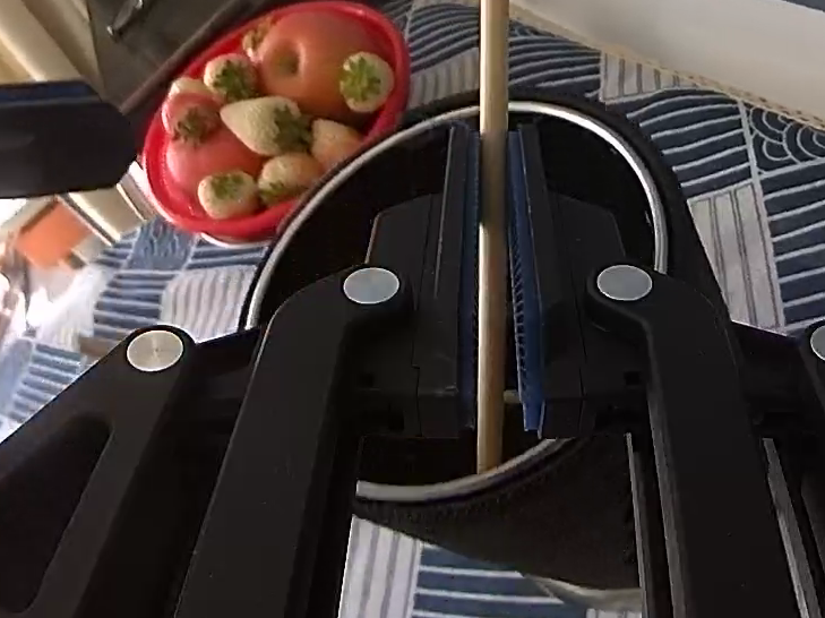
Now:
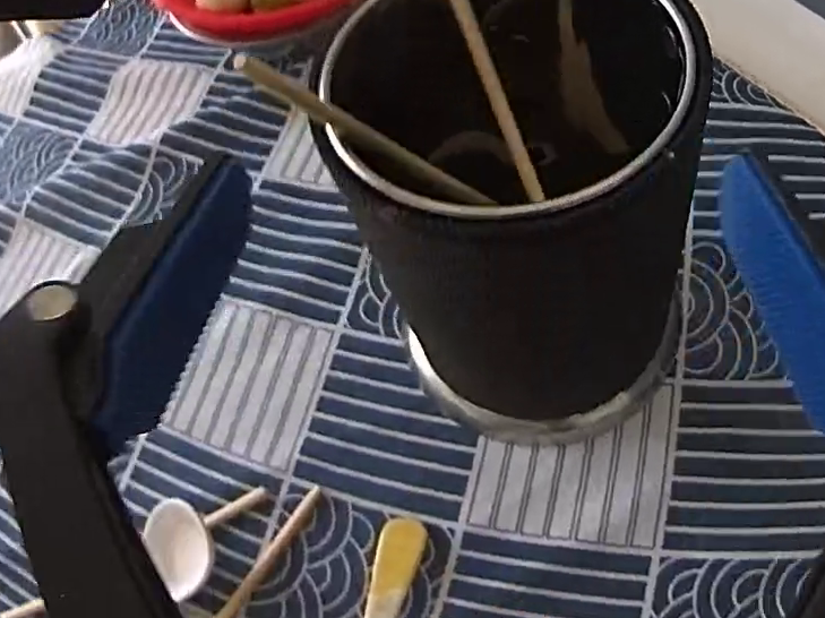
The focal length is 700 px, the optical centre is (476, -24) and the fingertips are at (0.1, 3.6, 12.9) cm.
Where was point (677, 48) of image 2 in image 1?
[637, 187]
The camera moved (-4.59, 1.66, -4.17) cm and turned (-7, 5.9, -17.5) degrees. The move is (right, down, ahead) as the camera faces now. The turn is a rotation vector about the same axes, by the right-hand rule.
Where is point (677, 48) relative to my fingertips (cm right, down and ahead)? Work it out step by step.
Match in image 1: (637, 187)
Lens distortion: small
Corrected for the turn = (637, 187) rotated by (7, -5.9, 17.5) degrees = (505, 121)
Disparity in x = 505 - 677 = -172 px
Pixels from centre = 505 - 476 = 29 px
Depth = (focal length * move right - pixels from centre * move ahead) / disparity = (700 * (-4.59) - 29 * (-4.17)) / (-172) = (-3213 - (-120.93)) / (-172) = -3092.07 / (-172) = 18.0 cm
Right of the camera = (x - centre x) * depth / focal length = (677 - 476) * 18.0 / 700 = 5.2 cm
Down from the camera = (y - centre y) * depth / focal length = (48 - (-24)) * 18.0 / 700 = 1.9 cm
Offset = (right, down, depth) - fingertips = (5.2, 1.9, 18.0) - (0.1, 3.6, 12.9) = (5.1, -1.7, 5.1) cm
Is that point where the fingertips would close? no
